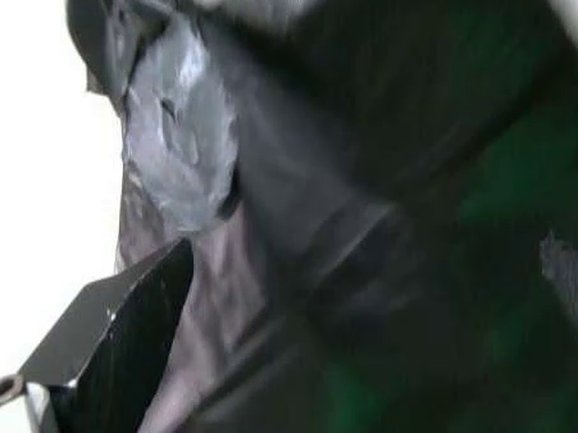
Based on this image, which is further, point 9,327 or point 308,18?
point 9,327

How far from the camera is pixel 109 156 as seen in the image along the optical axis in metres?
0.262

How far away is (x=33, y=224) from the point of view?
0.977 ft

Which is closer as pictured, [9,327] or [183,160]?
[183,160]

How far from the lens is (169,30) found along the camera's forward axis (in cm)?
18.5

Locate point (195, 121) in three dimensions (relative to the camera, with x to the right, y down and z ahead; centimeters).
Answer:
(-4.0, -3.1, 18.8)

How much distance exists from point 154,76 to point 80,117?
0.345 feet

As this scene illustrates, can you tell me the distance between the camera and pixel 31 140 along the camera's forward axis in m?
0.285

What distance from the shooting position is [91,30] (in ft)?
0.679

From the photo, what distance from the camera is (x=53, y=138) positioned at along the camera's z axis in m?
0.277

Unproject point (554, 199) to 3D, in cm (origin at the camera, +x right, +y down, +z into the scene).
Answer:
(10.9, -0.6, 16.3)

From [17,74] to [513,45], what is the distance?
0.286 metres

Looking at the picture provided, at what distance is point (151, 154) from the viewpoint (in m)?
0.191

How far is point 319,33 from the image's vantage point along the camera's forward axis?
0.177m

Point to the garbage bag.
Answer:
(341, 254)

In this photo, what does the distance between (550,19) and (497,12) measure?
0.80 inches

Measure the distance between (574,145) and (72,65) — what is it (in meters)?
0.267
